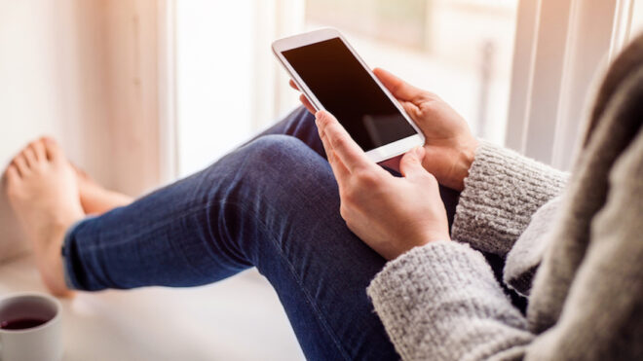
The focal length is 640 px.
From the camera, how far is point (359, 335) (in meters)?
0.53

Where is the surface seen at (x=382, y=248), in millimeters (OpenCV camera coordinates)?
(53, 60, 556)

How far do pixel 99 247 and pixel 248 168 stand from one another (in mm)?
283

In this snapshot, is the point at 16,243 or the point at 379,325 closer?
the point at 379,325

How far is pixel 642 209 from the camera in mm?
279

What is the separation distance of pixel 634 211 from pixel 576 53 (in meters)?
0.60

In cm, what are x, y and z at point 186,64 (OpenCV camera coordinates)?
(-24, -21, 113)

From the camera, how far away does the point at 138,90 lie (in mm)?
1167

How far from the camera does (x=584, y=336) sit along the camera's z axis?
0.99ft

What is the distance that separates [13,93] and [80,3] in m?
0.20

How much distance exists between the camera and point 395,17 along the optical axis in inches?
40.5

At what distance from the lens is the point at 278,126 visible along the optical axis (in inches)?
32.6

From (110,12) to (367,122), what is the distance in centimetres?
67

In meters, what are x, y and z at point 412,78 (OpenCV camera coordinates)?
(0.15, -0.17, 1.03)

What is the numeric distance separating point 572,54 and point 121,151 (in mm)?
831

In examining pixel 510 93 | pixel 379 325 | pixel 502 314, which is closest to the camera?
pixel 502 314

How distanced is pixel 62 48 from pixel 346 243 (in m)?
0.76

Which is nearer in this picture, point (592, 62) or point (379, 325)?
point (379, 325)

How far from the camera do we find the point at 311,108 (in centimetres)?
71

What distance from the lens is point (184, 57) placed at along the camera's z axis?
112cm

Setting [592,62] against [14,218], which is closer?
[592,62]

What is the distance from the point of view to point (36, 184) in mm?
1040

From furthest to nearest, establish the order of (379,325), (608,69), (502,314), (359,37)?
(359,37)
(379,325)
(502,314)
(608,69)
